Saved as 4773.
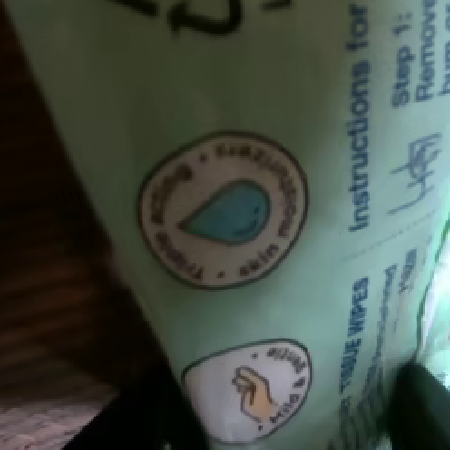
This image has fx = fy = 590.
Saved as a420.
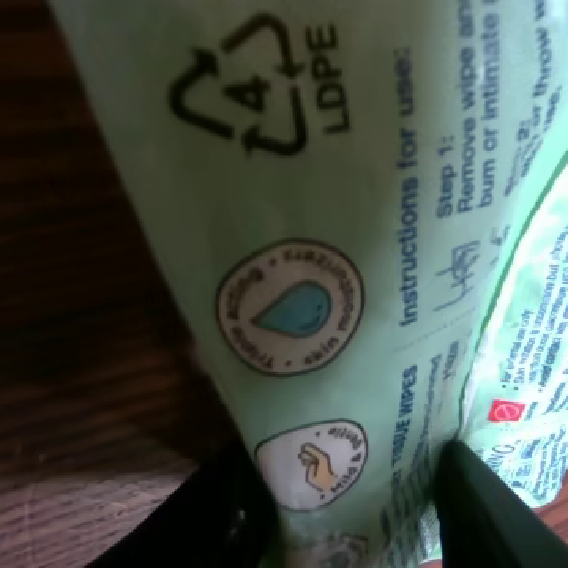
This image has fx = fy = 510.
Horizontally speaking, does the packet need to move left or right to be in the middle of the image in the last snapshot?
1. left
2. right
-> 1.
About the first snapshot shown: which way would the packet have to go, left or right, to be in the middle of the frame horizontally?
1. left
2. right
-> 1.
